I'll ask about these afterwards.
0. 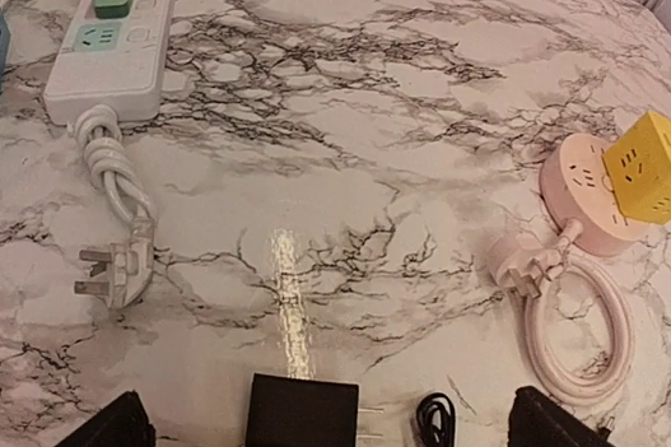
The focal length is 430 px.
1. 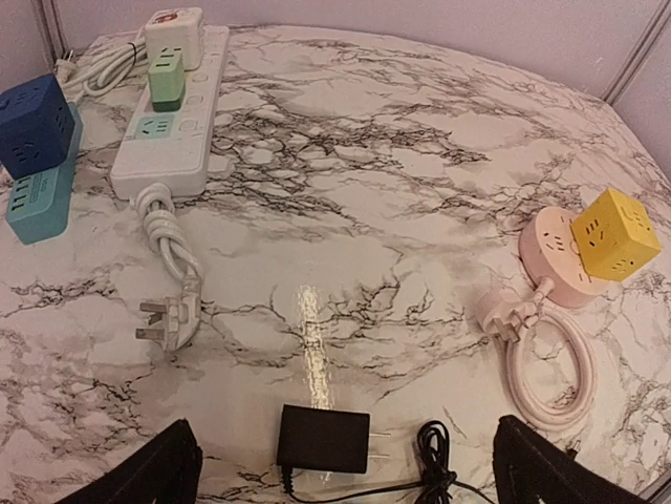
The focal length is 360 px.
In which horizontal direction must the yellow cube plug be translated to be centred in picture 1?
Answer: left
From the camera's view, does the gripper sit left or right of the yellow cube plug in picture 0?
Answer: left
